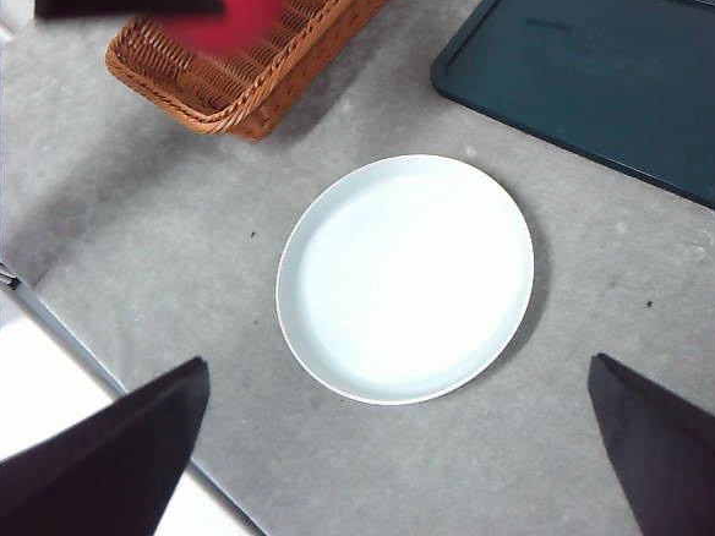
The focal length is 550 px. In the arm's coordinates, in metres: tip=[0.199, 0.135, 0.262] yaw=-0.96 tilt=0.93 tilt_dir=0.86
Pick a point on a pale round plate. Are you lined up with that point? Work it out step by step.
Pale round plate: at (407, 267)
Going straight down, the gripper lands at: (526, 489)
Error right in the image ≈ -0.067 m
Error up in the image ≈ 0.146 m
Image right, in the arm's axes = (cos(yaw), sin(yaw)) = (cos(-0.96), sin(-0.96)) = (0.574, -0.819)
Image up, in the arm's axes = (-sin(yaw), cos(yaw)) = (0.819, 0.574)
Move = error right × image right + error up × image up = -0.067 × (0.574, -0.819) + 0.146 × (0.819, 0.574) = (0.081, 0.139) m
Goal = tip + move = (0.199, 0.135) + (0.081, 0.139) = (0.280, 0.274) m
Distance to move = √(0.081² + 0.139²) = 0.161 m
Lined up (within 0.02 m)? 0.161 ≥ 0.02, so no
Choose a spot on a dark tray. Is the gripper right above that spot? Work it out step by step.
Dark tray: at (651, 77)
Going straight down, the gripper lands at: (526, 489)
Error right in the image ≈ 0.121 m
Error up in the image ≈ 0.273 m
Image right, in the arm's axes = (cos(yaw), sin(yaw)) = (cos(-0.96), sin(-0.96)) = (0.574, -0.819)
Image up, in the arm's axes = (-sin(yaw), cos(yaw)) = (0.819, 0.574)
Move = error right × image right + error up × image up = 0.121 × (0.574, -0.819) + 0.273 × (0.819, 0.574) = (0.293, 0.058) m
Goal = tip + move = (0.199, 0.135) + (0.293, 0.058) = (0.492, 0.193) m
Distance to move = √(0.293² + 0.058²) = 0.299 m
Lined up (within 0.02 m)? 0.299 ≥ 0.02, so no
